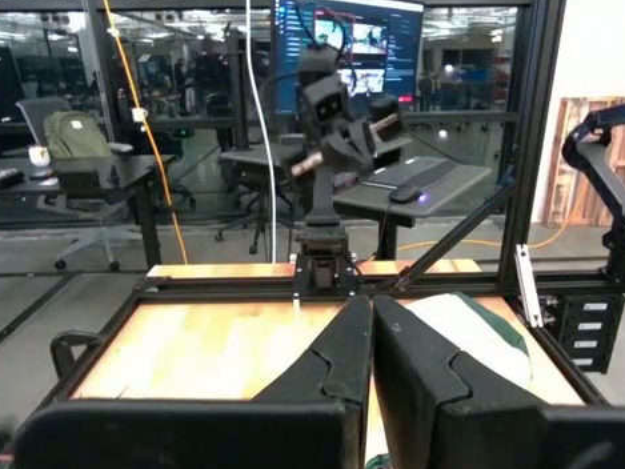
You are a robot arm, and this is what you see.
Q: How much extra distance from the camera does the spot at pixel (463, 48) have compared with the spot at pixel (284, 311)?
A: 2.66m.
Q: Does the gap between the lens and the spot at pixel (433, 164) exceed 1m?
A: yes
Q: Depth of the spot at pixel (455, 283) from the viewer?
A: The depth is 0.88m.
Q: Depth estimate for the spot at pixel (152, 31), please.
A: 3.43m.
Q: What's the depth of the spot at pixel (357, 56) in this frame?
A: 1.43m.
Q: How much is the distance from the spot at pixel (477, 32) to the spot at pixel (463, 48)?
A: Roughly 0.16m in a straight line.
